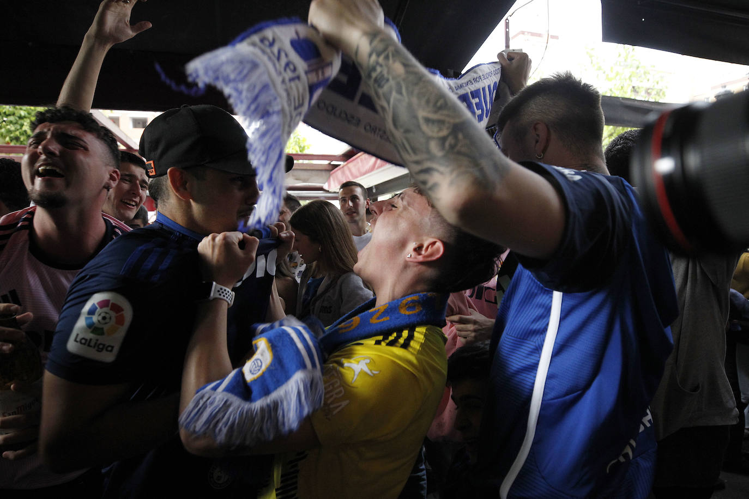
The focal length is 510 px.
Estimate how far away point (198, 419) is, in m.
0.60
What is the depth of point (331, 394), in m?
0.65
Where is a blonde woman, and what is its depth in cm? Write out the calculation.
Location: (326, 263)
Endpoints: (316, 200), (334, 320)
Size in the image = sqrt((334 - 316)^2 + (320 - 200)^2) = 121 px
True size: about 43.4 cm
Distance = focal length * true size / size in the image = 510 * 43.4 / 121 = 182.9 cm
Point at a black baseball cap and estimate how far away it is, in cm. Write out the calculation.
Location: (194, 141)
Endpoints: (140, 140), (246, 142)
Size in the image = sqrt((246 - 140)^2 + (142 - 140)^2) = 106 px
True size: about 18.4 cm
Distance = focal length * true size / size in the image = 510 * 18.4 / 106 = 88.5 cm
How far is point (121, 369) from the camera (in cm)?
71.8
